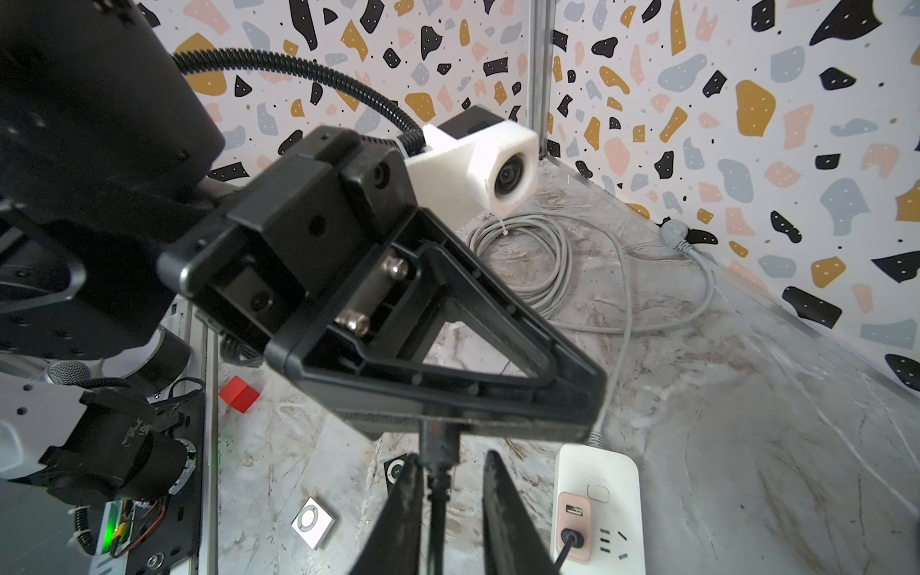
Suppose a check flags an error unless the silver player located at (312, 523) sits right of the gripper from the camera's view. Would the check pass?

no

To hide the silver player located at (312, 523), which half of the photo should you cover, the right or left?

left

